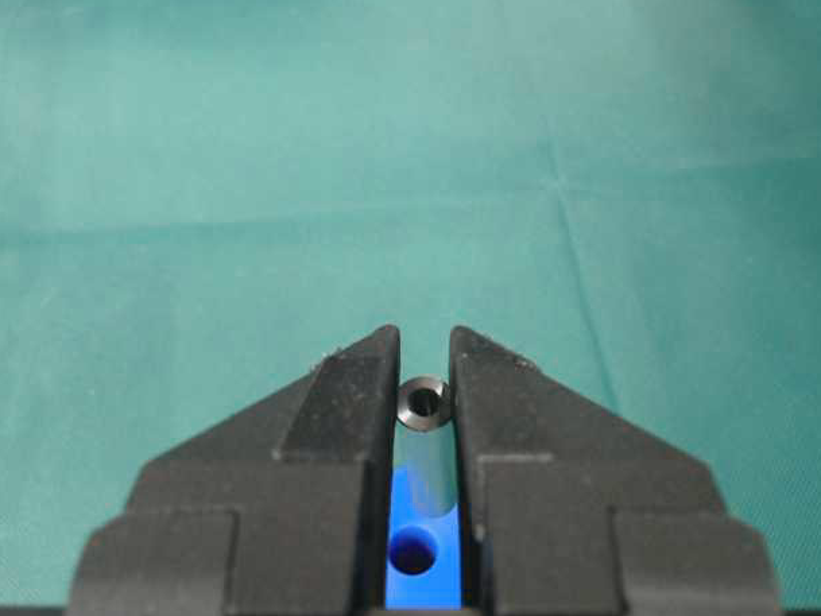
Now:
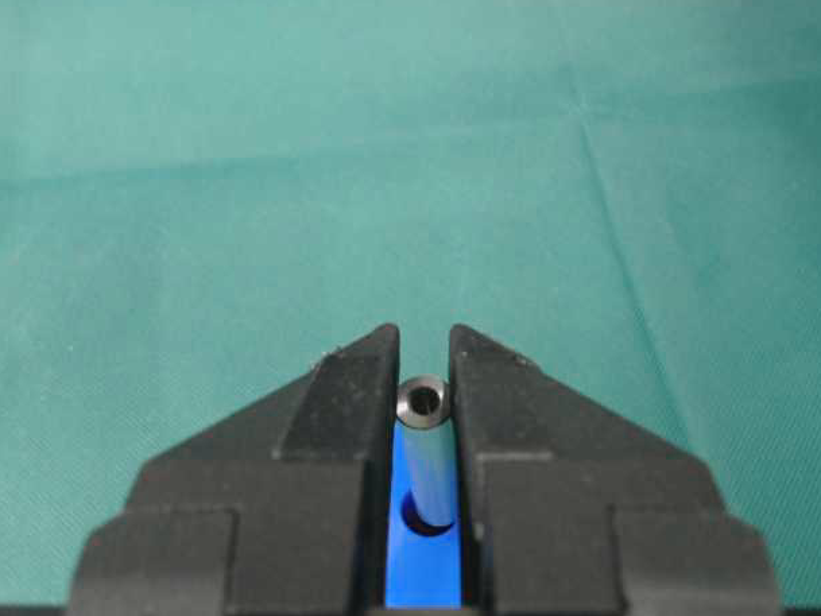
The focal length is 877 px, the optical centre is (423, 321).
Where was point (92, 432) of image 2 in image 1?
[110, 470]
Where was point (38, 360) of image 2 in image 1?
[62, 402]
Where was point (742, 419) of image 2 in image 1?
hidden
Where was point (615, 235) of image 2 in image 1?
[586, 302]
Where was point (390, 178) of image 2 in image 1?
[385, 243]
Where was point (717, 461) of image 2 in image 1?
hidden
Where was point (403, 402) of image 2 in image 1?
moved
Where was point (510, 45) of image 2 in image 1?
[497, 121]
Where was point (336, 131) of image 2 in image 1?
[337, 197]
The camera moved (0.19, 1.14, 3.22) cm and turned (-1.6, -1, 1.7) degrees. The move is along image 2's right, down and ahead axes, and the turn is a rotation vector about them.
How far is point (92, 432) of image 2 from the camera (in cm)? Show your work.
Same point in image 1: (110, 470)
Lens distortion: small
With the camera's turn undone = (110, 470) rotated by (1.6, 1, -1.7) degrees = (133, 453)
Shift in x = 133 − 92 = 41 px
Pixels from centre = 133 − 423 = -290 px
Depth = (focal length × move right − pixels from centre × move ahead) / shift = (877 × 0.19 − (-290) × 3.22) / 41 = (166.63 − (-933.8)) / 41 = 1100.43 / 41 = 26.8 cm
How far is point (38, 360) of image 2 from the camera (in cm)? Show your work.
Same point in image 1: (62, 402)
Lens distortion: small
With the camera's turn undone = (62, 402) rotated by (1.6, 1, -1.7) degrees = (83, 387)
Shift in x = 83 − 38 = 45 px
Pixels from centre = 83 − 423 = -340 px
Depth = (focal length × move right − pixels from centre × move ahead) / shift = (877 × 0.19 − (-340) × 3.22) / 45 = (166.63 − (-1094.8)) / 45 = 1261.43 / 45 = 28.0 cm
